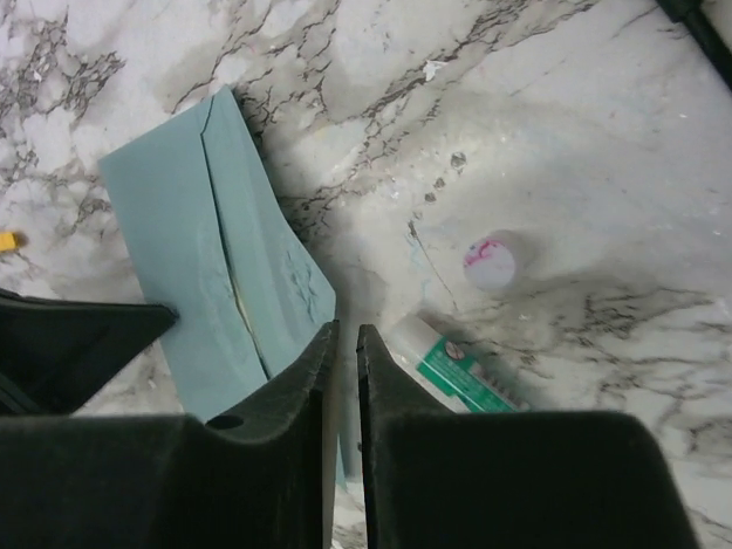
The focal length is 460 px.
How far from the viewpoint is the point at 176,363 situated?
1.003 ft

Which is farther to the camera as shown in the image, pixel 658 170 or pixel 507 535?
pixel 658 170

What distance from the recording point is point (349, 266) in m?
0.22

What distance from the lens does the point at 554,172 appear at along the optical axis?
17.0 centimetres

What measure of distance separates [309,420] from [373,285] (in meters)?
0.13

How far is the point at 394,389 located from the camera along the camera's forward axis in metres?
0.09

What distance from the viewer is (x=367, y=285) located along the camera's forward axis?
0.22m

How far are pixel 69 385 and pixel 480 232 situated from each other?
234 millimetres

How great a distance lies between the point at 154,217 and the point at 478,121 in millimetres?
199

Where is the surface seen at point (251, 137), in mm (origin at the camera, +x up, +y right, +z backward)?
(69, -58, -232)

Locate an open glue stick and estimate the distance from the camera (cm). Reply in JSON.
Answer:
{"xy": [457, 368], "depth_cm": 18.9}

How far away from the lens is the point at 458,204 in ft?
0.62

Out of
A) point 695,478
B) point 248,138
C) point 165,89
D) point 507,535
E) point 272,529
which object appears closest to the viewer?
point 507,535

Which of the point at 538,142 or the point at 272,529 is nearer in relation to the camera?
the point at 272,529

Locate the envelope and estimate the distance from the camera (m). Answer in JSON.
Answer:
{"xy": [200, 253], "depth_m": 0.265}

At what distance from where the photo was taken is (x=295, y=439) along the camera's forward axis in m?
0.07

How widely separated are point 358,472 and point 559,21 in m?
0.23

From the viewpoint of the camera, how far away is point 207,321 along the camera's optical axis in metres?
0.28

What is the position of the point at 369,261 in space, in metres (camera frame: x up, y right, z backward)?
(0.006, 0.002, -0.217)
